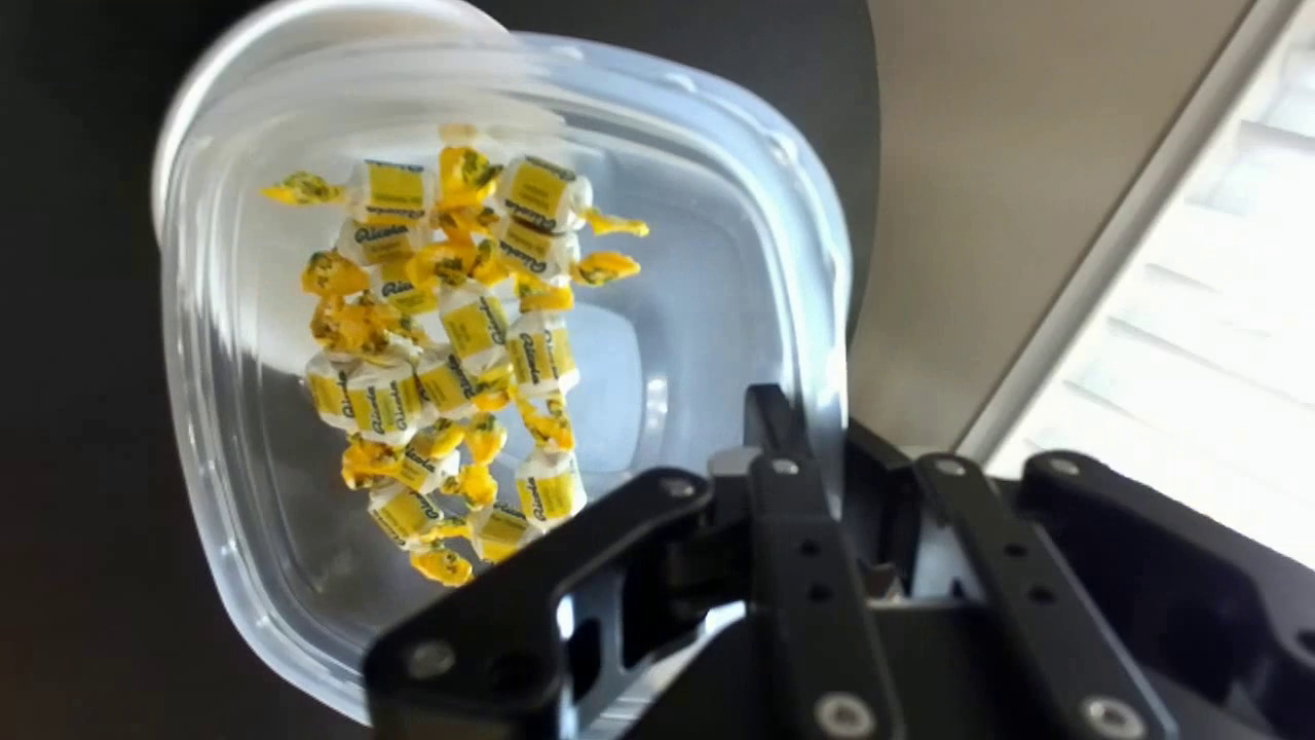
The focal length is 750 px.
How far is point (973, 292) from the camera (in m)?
0.854
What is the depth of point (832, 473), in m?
0.150
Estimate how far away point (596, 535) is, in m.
0.108
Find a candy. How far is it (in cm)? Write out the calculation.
Pixel: (550, 486)
Endpoints: (519, 495), (581, 478)
Apparent size = √((581 - 519)² + (495 - 478)²) = 64 px
Physical size ≈ 1.7 cm
Distance from the camera = focal length × physical size / apparent size = 750 × 1.7 / 64 = 19.9 cm
